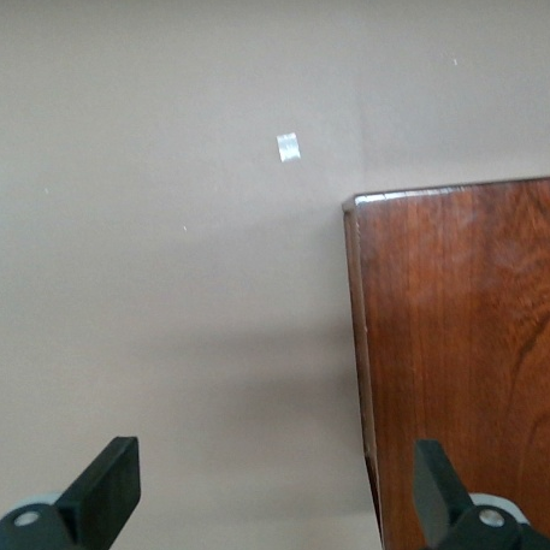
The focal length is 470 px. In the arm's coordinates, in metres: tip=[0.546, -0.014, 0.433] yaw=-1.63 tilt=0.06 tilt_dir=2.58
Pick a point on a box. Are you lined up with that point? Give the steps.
Box: at (514, 366)
Where the gripper would land: (308, 275)
Offset right in the image ~ 0.178 m
Offset up in the image ~ -0.053 m
Image right, in the arm's axes = (cos(yaw), sin(yaw)) = (cos(-1.63), sin(-1.63)) = (-0.059, -0.998)
Image up, in the arm's axes = (-sin(yaw), cos(yaw)) = (0.998, -0.059)
Move = offset right * image right + offset up * image up = 0.178 * (-0.059, -0.998) + (-0.053) * (0.998, -0.059) = (-0.063, -0.175) m
Goal = tip + move = (0.546, -0.014) + (-0.063, -0.175) = (0.483, -0.189) m
Distance to move = sqrt((-0.063)**2 + (-0.175)**2) = 0.186 m
Lined up (within 0.02 m)? 0.186 >= 0.02, so no
